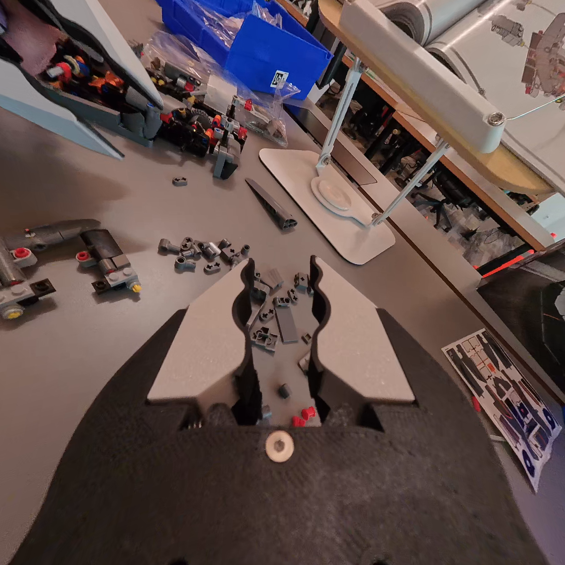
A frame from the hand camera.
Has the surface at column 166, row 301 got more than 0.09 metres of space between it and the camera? Yes
